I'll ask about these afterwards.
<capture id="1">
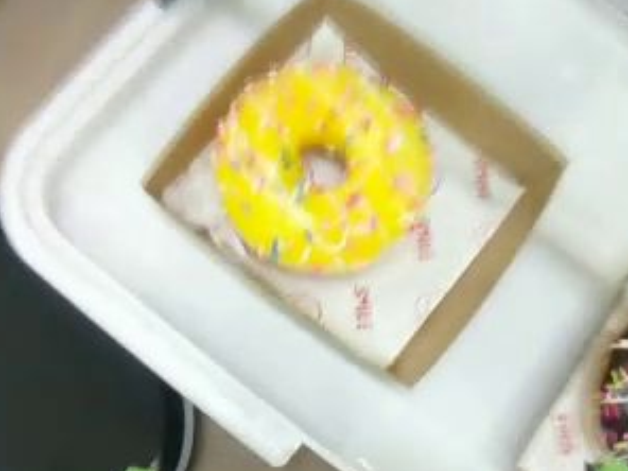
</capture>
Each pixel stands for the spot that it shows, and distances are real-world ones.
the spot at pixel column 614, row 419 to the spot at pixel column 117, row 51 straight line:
0.274 meters
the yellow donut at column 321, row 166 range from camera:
0.342 meters
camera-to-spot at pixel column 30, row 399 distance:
0.326 meters
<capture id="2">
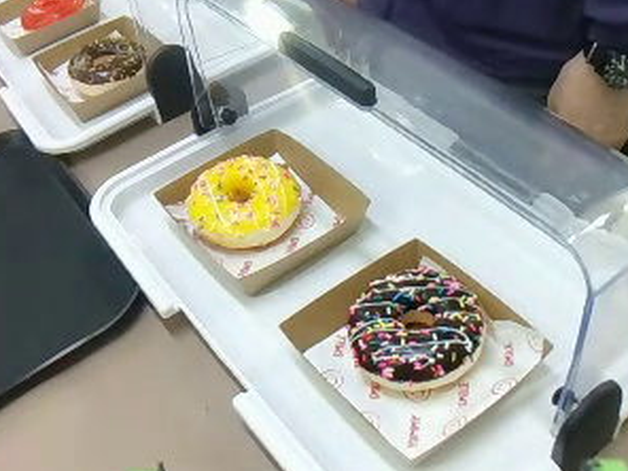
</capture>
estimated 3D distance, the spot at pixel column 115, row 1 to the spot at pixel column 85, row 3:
0.044 meters
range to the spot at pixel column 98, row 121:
0.780 meters
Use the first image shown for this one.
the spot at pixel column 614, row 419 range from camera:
0.303 meters
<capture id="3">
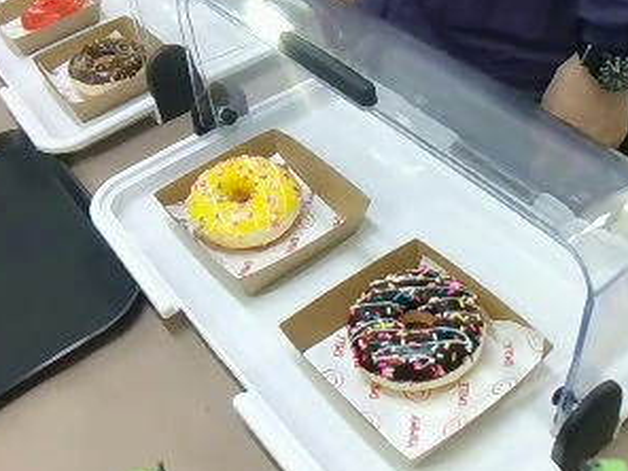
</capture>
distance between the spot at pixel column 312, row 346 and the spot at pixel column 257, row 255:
0.105 meters
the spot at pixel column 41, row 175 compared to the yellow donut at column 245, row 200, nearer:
the yellow donut at column 245, row 200
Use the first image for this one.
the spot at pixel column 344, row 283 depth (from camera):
0.340 meters
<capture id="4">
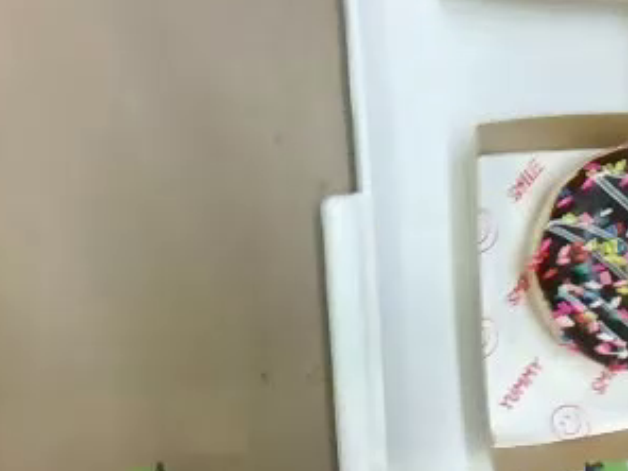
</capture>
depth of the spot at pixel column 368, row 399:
0.289 meters
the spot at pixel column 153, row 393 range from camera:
0.299 meters
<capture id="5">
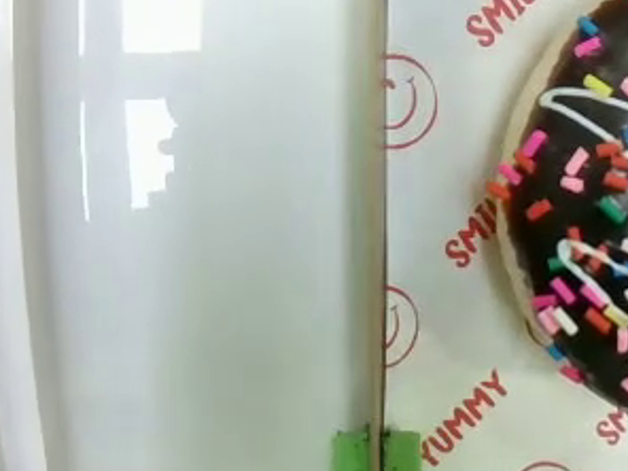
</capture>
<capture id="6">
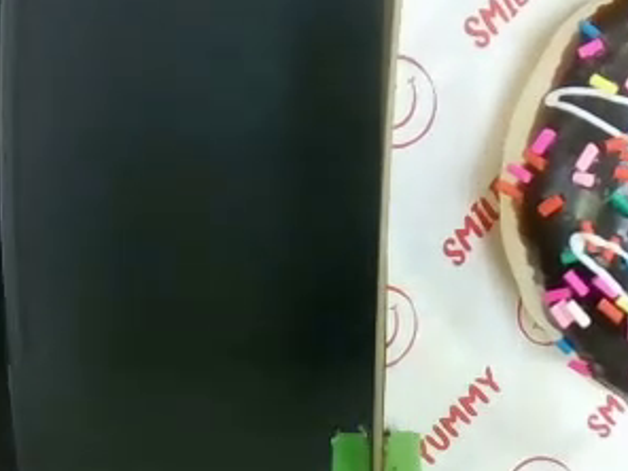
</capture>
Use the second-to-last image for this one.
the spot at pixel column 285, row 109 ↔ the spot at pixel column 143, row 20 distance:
0.032 meters
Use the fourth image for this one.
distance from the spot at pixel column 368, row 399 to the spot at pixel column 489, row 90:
0.136 meters
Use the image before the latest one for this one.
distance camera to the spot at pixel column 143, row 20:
0.137 meters
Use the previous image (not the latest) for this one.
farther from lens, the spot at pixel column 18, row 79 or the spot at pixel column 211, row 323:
the spot at pixel column 211, row 323
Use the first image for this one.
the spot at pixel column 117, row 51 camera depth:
0.338 meters
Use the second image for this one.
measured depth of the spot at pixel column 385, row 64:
0.476 meters
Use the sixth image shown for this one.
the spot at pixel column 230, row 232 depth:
0.221 meters
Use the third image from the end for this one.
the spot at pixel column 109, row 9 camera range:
0.289 meters
